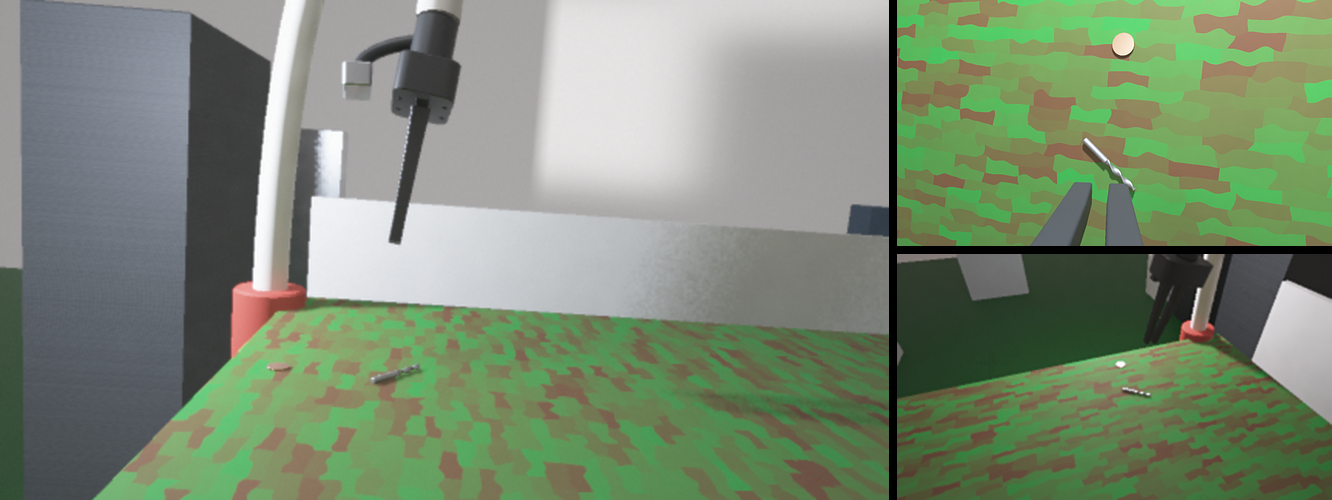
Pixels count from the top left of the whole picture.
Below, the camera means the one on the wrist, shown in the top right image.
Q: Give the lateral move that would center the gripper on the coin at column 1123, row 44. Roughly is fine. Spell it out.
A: One centimetre to the right.
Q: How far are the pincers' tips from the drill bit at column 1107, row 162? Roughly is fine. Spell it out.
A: Twelve centimetres.
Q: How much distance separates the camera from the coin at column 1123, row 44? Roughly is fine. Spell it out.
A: Twenty-five centimetres.
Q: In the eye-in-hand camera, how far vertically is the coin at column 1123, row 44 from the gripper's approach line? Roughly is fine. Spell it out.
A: Eight centimetres up.
